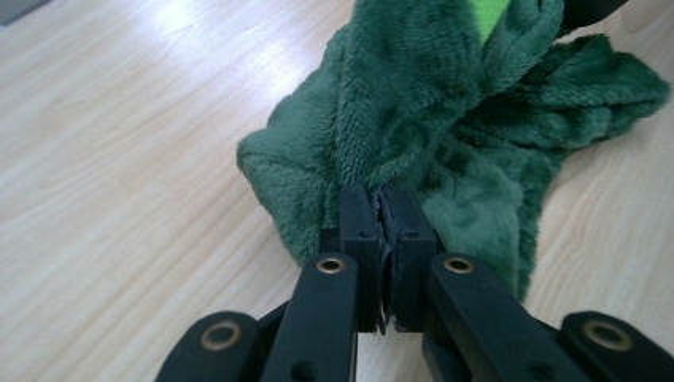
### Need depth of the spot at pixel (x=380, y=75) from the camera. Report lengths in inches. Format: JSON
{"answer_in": 3.9}

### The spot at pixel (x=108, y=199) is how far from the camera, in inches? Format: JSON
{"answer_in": 7.5}

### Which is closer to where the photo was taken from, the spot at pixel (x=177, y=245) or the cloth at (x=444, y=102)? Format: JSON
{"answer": "cloth at (x=444, y=102)"}

